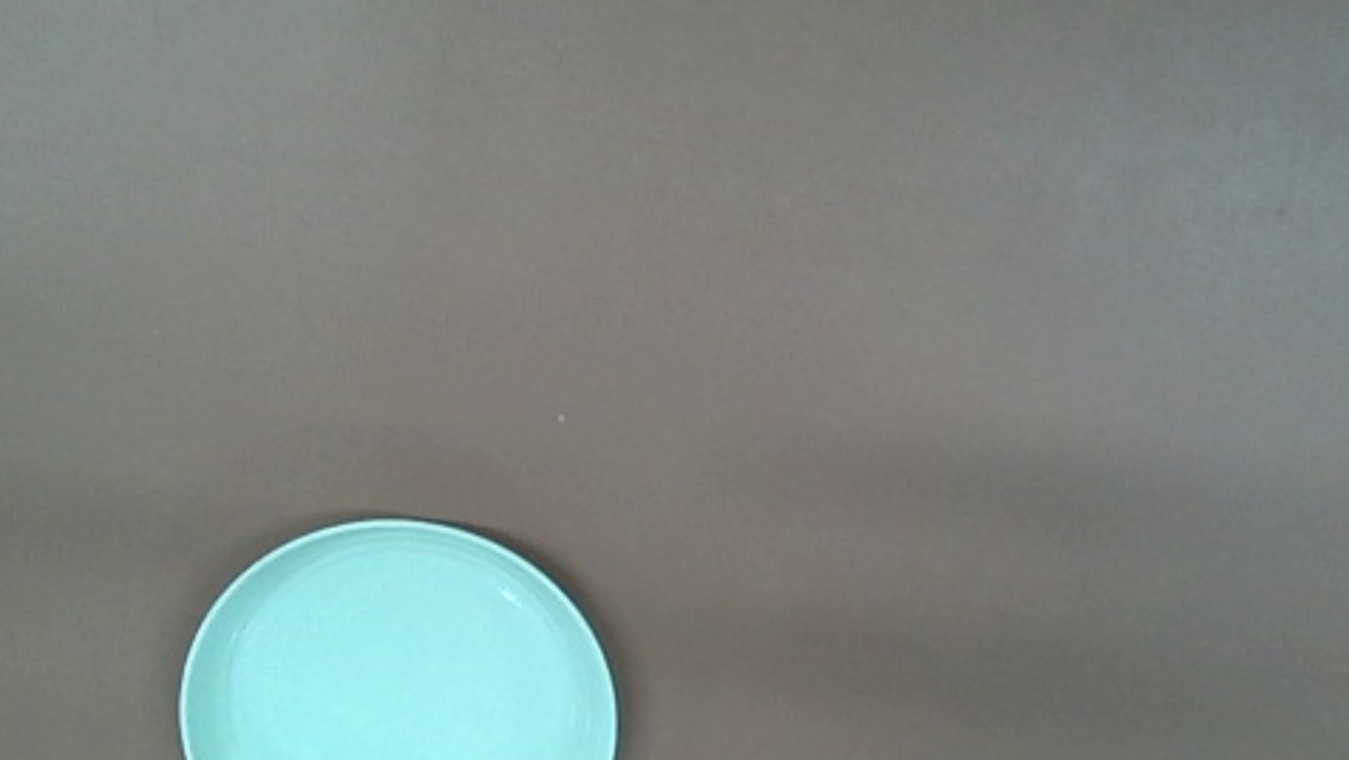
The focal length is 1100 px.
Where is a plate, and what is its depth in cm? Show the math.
Position in the image: (401, 718)
Endpoints: (182, 716), (613, 716)
Size in pixels = 613 - 182 = 431 px
Actual size ≈ 19.7 cm
Depth = focal length × actual size / size in pixels = 1100 × 19.7 / 431 = 50.3 cm
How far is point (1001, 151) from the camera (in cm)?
46.5
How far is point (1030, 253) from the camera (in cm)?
47.6
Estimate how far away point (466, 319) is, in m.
0.480
